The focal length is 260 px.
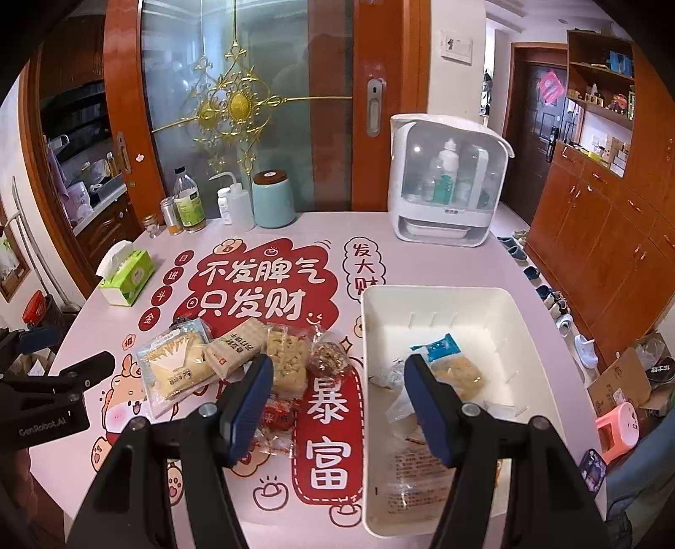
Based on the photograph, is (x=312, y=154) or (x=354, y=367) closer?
(x=354, y=367)

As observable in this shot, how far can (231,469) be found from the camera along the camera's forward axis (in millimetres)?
252

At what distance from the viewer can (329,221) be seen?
0.678m

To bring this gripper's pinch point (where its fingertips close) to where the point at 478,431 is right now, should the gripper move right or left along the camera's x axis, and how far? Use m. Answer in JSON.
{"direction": "right", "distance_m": 0.043}

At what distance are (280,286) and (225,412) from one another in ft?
1.408

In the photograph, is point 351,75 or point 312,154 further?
point 312,154

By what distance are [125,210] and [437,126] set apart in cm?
185.3

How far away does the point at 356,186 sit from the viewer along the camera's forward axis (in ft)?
2.290

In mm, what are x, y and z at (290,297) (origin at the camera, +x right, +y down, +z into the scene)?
(-89, 12, 475)

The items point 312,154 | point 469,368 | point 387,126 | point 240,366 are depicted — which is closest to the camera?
point 469,368

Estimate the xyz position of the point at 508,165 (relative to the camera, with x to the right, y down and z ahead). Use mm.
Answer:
(2157, -1585, 2452)

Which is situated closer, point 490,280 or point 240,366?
point 240,366

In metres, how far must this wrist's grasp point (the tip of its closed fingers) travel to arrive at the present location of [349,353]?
0.266

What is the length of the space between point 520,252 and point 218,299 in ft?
7.405

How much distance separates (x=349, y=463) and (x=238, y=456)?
26.1 cm

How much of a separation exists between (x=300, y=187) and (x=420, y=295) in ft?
1.744

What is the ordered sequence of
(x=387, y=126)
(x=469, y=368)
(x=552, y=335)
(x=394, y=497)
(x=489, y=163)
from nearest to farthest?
1. (x=394, y=497)
2. (x=469, y=368)
3. (x=552, y=335)
4. (x=489, y=163)
5. (x=387, y=126)

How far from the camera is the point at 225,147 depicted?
23.87 inches

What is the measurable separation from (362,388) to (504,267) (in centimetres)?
46.4

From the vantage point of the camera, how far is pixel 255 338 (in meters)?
0.384

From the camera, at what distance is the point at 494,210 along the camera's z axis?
0.511 metres

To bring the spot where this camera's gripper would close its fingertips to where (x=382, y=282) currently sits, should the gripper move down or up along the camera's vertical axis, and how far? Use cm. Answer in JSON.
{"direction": "up", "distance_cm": 5.2}

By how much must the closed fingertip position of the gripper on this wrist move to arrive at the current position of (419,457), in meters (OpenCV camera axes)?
(0.087, 0.145, 0.100)

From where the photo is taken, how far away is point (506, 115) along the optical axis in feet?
6.489

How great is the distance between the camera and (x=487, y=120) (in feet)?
7.277

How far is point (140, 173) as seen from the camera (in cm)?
59.9

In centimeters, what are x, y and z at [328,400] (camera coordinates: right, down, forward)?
(-1.4, 15.0, 33.4)
